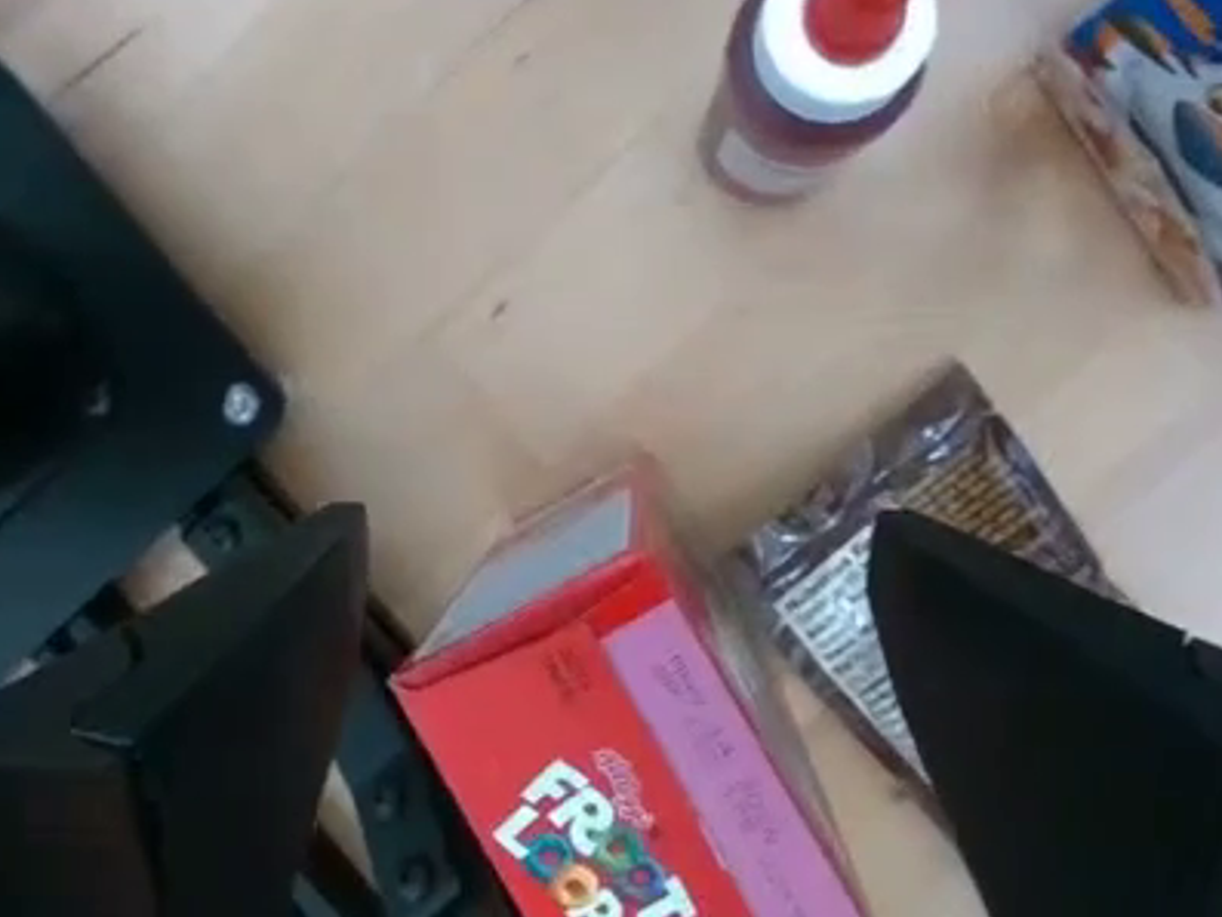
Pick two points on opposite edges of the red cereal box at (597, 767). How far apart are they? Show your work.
True size ≈ 4.3 cm
Edge pixels: (471, 832), (737, 695)
Apparent size = √((737 − 471)² + (832 − 695)²) = 299 px
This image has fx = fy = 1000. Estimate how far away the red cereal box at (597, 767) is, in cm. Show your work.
Depth = focal length × true size ÷ apparent size = 1000 × 4.3 ÷ 299 = 14.4 cm
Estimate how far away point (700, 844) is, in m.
0.14
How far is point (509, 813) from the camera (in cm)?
14.0
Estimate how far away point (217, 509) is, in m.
0.25
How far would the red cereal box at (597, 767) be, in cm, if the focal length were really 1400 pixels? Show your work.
Depth = focal length × true size ÷ apparent size = 1400 × 4.3 ÷ 299 = 20.1 cm
